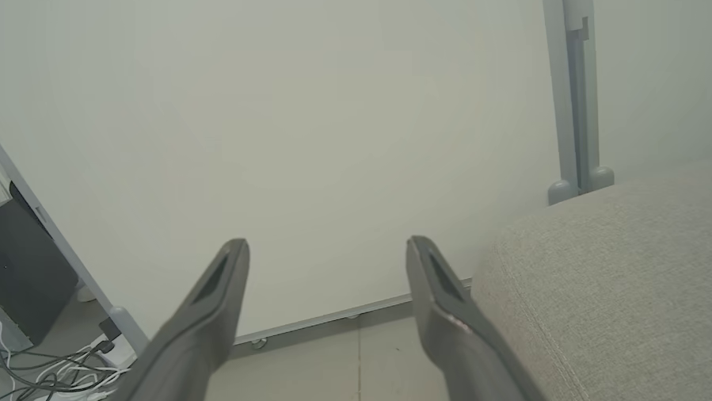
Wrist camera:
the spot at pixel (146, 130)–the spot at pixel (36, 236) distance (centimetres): 136
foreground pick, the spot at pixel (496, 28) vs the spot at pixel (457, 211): spot at pixel (496, 28)
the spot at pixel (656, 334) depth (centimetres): 28
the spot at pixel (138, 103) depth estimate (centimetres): 64
